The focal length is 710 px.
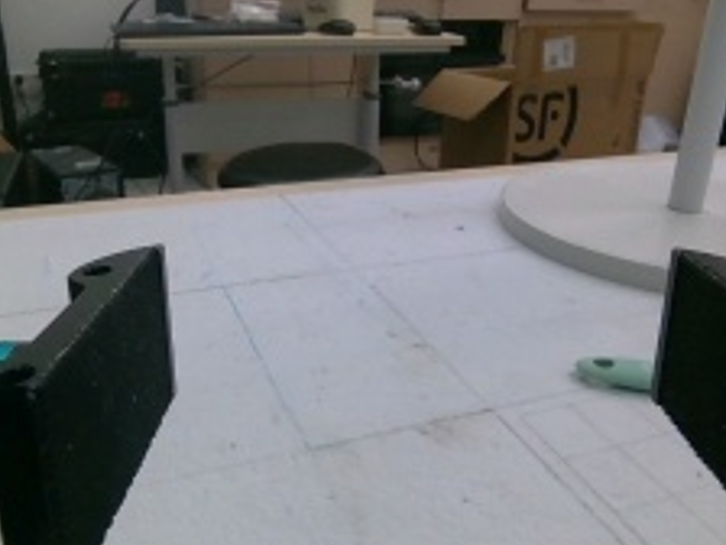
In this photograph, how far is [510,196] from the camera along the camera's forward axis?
42.3 cm

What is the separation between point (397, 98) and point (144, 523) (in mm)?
2315

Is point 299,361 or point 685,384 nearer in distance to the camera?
point 685,384

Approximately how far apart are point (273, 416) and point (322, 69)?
2194 millimetres

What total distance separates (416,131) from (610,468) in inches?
108.03

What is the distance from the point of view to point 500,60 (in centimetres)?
282.2

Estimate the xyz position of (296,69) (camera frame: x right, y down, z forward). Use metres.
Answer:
(-0.218, -0.662, 2.280)

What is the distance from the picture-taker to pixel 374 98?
207.3 centimetres

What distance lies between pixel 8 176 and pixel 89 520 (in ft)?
5.37

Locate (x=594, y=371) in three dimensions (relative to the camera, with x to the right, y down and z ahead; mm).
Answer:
(82, 35, 252)

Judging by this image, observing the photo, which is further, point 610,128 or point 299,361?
point 610,128

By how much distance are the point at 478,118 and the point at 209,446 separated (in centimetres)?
173.1

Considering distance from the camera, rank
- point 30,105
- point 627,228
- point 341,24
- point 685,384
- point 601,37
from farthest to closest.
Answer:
point 30,105 > point 601,37 > point 341,24 > point 627,228 > point 685,384

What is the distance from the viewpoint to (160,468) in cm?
20.7

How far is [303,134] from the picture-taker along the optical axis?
6.876 feet

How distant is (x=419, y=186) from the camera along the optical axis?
0.48 meters

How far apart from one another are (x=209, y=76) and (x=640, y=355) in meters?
2.12

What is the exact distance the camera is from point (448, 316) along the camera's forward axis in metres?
0.30

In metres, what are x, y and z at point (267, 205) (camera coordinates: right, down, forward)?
(-0.059, -0.041, 0.434)

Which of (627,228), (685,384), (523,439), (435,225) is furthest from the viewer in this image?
(435,225)

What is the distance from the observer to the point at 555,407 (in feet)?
0.79

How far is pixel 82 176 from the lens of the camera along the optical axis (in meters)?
1.63

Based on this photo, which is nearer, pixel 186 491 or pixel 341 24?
pixel 186 491
